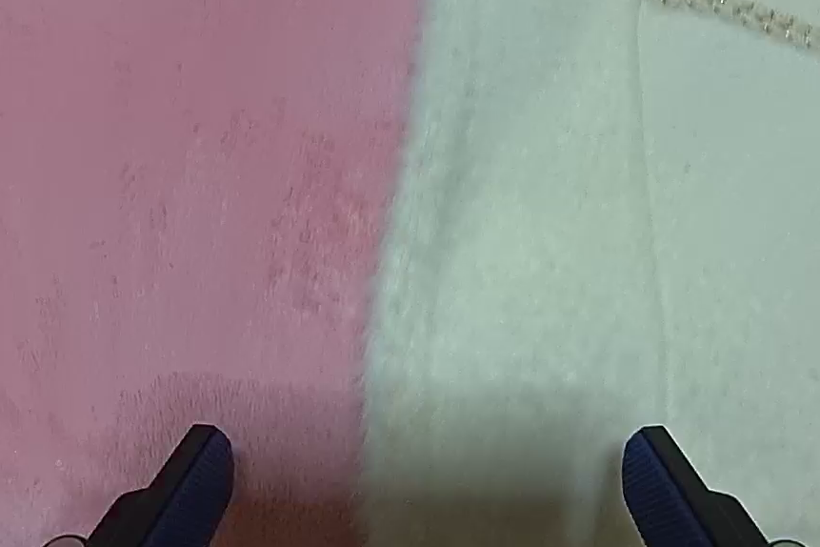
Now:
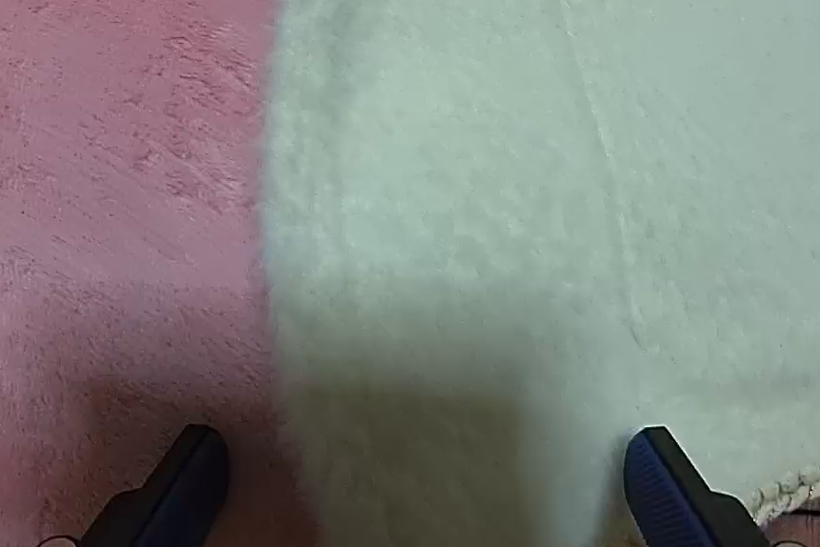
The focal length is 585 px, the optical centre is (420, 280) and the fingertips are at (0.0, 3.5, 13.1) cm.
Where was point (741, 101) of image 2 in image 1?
[799, 266]
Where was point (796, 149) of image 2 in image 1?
out of view
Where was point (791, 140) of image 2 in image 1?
out of view
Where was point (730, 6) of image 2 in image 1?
[804, 173]
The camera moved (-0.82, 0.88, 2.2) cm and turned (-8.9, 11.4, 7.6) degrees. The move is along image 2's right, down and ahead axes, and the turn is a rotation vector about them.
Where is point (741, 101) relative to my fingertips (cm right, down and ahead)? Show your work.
In image 1: (799, 266)
Lens distortion: too large to triangulate
Depth by eye ≈ 13.6 cm
Right of the camera ≈ 8.7 cm
Down from the camera ≈ -4.9 cm
Offset = (right, down, depth) - fingertips = (8.7, -4.9, 13.6) - (0.0, 3.5, 13.1) = (8.7, -8.4, 0.5) cm
Would closing now pinch that exact spot? no
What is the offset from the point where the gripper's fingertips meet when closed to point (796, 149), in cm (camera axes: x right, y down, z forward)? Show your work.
In image 1: out of view, so can't triangulate
Depth by eye ≈ 14.1 cm
Right of the camera ≈ 10.9 cm
Down from the camera ≈ -3.8 cm
Offset = (right, down, depth) - fingertips = (10.9, -3.8, 14.1) - (0.0, 3.5, 13.1) = (10.9, -7.3, 1.0) cm
Would closing now pinch that exact spot? no
